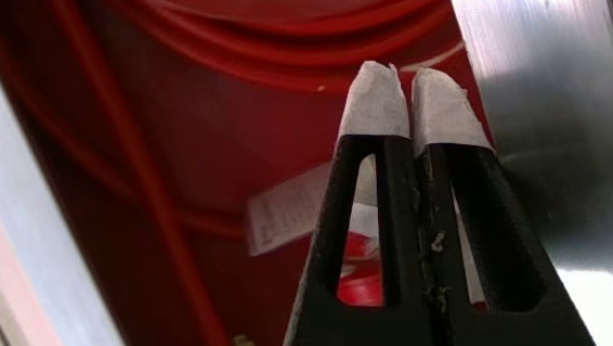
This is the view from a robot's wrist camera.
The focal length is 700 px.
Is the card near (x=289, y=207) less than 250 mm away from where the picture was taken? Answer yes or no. No
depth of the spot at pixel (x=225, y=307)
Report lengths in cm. 63.5 cm
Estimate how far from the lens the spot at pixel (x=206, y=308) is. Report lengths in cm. 60.2 cm
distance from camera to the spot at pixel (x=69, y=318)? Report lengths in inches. 19.2 in
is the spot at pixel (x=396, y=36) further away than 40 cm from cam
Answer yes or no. Yes
